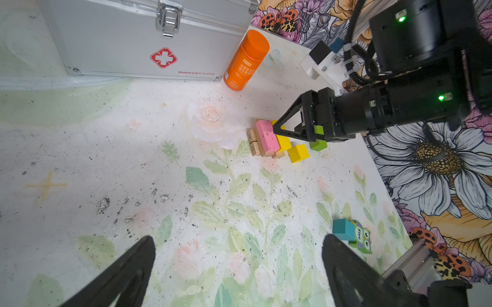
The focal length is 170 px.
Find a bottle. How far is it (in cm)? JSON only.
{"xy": [253, 49], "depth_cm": 31.6}
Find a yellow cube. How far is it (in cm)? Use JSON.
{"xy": [298, 152], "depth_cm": 38.3}
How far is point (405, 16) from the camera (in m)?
0.165
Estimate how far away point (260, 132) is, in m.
0.343
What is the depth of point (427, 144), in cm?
54.0
